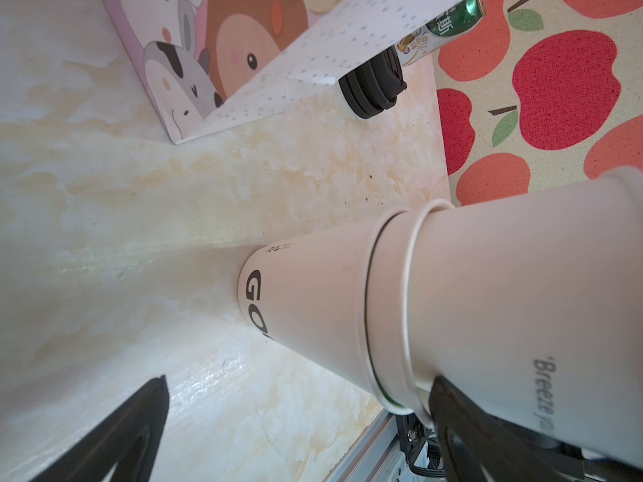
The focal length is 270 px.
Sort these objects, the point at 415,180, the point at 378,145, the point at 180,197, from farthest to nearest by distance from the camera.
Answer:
the point at 415,180
the point at 378,145
the point at 180,197

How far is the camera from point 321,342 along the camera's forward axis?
0.123 metres

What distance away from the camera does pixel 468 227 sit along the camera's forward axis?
9.4 cm

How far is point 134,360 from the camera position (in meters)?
0.135

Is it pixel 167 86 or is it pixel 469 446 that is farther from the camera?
pixel 167 86

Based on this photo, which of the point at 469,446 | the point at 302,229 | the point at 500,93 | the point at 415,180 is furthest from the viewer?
the point at 500,93

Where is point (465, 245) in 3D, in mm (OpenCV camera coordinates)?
(46, 1, 91)

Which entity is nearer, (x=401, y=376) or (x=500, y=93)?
(x=401, y=376)

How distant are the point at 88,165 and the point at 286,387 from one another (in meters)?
0.190

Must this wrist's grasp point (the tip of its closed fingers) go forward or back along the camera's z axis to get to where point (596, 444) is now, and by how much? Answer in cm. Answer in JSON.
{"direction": "back", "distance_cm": 1.8}

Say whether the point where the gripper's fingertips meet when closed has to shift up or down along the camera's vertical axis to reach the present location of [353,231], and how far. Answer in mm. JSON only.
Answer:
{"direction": "up", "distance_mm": 54}

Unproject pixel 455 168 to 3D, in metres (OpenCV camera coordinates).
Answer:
(0.301, -0.156, 0.643)

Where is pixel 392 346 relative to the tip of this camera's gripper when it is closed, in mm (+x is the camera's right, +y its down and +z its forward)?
(34, -15, 3)

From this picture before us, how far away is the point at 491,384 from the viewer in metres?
0.085

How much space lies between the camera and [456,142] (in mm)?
634

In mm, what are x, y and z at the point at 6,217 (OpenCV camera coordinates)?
(-134, -9, 102)

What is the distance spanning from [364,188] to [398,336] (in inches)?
9.85

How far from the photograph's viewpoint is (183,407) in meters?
0.153

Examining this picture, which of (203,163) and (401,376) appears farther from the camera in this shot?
(203,163)

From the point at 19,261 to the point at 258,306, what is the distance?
0.111 m

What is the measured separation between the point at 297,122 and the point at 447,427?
23.0 centimetres

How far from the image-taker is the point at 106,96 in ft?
0.435

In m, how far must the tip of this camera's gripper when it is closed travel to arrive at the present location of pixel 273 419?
0.133

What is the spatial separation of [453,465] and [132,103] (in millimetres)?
208

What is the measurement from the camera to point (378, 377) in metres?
0.107

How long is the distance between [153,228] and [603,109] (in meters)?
0.693

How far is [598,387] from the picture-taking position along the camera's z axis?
70 mm
